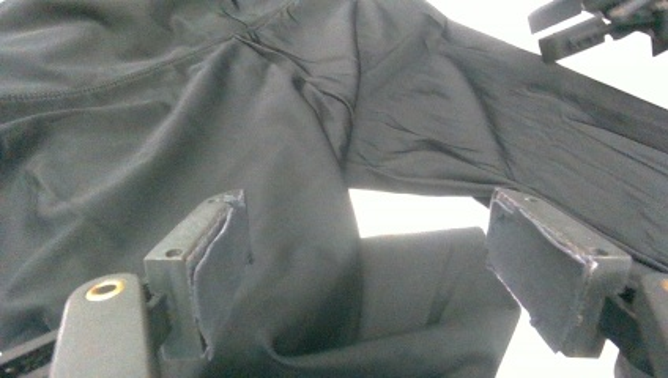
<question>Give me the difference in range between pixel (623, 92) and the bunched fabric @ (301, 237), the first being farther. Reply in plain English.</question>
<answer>12.6 centimeters, approximately.</answer>
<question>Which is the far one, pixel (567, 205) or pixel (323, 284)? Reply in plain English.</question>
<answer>Pixel (567, 205) lies farther out.</answer>
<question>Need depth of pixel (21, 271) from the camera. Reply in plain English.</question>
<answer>13.7 centimeters or so.</answer>
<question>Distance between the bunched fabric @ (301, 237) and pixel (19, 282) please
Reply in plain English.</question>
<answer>Around 11.4 centimeters, point to point.</answer>
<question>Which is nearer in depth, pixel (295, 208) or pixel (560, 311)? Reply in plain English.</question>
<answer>That's pixel (560, 311).</answer>
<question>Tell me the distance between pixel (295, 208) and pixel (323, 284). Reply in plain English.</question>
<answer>Somewhere around 4.2 centimeters.</answer>
